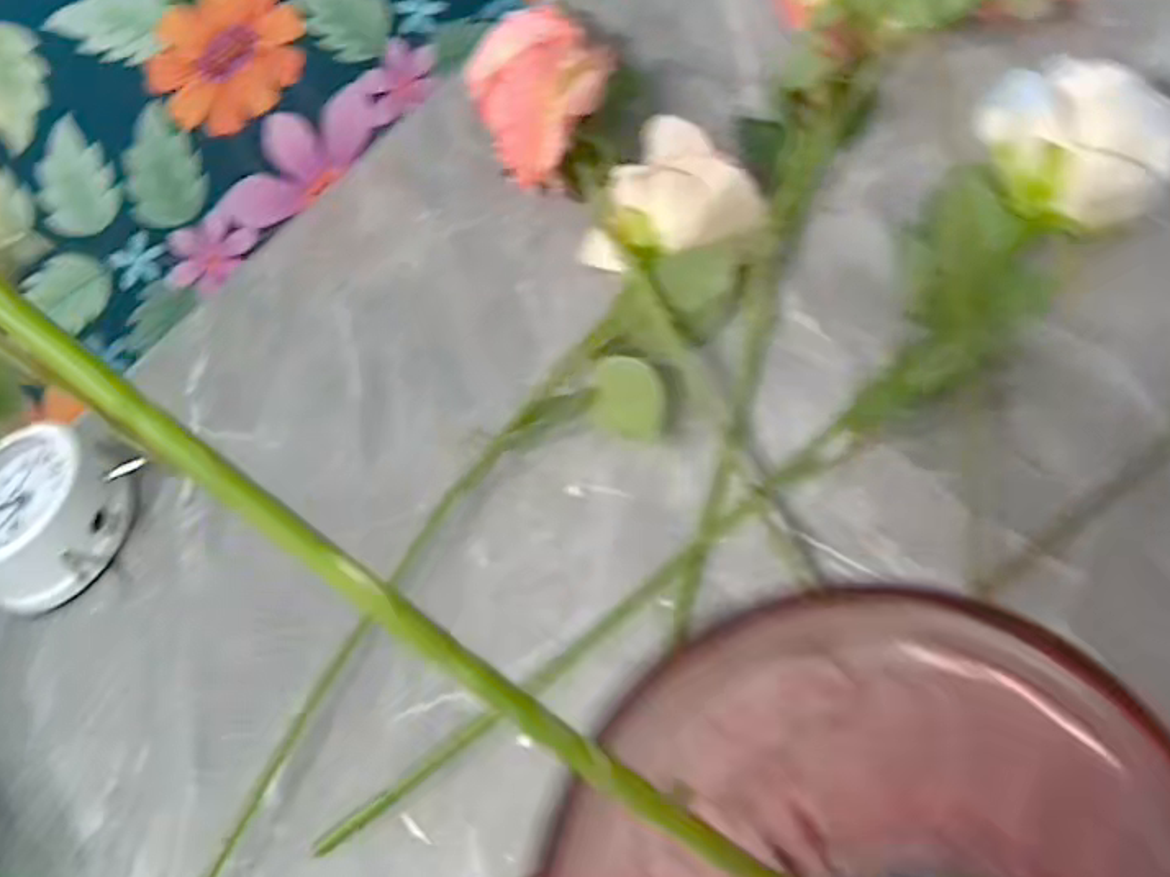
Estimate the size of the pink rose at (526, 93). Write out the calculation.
Actual size ≈ 7.5 cm
Edges: (495, 145), (571, 20)
Size in the image = √((571 − 495)² + (145 − 20)²) = 146 px
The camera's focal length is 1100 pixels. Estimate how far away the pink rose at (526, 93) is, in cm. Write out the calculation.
Depth = focal length × actual size / size in the image = 1100 × 7.5 / 146 = 56.5 cm
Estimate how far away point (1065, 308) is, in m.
0.442
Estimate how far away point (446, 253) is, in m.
0.621
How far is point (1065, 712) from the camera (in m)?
0.156
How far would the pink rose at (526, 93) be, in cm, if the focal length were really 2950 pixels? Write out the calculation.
Depth = focal length × actual size / size in the image = 2950 × 7.5 / 146 = 151.5 cm
